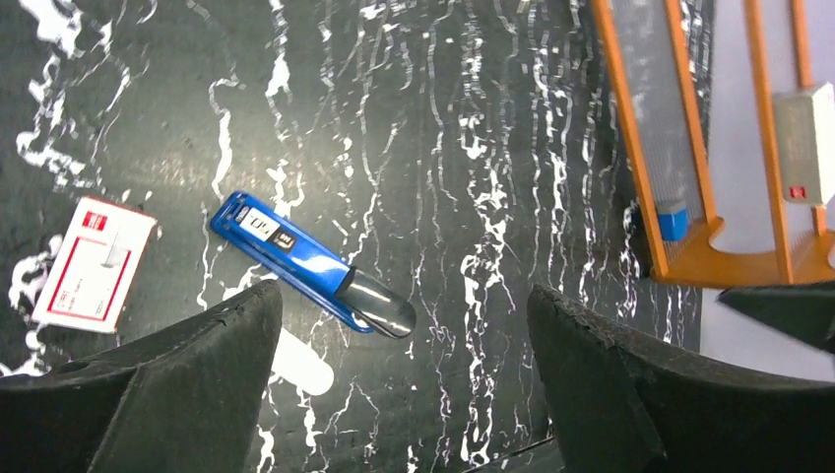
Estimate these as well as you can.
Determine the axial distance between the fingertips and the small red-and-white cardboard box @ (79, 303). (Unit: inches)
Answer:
I'd say 1.5 in.
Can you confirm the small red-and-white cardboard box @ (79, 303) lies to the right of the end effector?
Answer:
no
